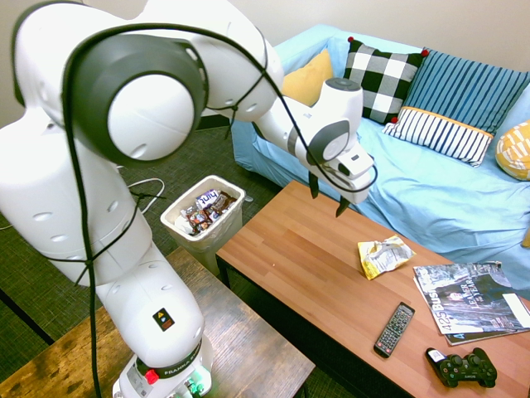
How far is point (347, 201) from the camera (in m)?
0.773
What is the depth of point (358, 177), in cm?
67.8
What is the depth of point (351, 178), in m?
0.678
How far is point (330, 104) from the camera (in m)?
0.579
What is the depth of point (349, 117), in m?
0.606
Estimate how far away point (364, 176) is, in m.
0.684
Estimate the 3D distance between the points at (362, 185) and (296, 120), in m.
0.212
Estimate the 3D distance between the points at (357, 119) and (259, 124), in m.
0.190
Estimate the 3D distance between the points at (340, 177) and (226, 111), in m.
0.397
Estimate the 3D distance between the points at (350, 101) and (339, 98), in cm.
2.4
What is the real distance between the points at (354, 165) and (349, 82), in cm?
16.4
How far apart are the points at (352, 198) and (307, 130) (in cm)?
22.8
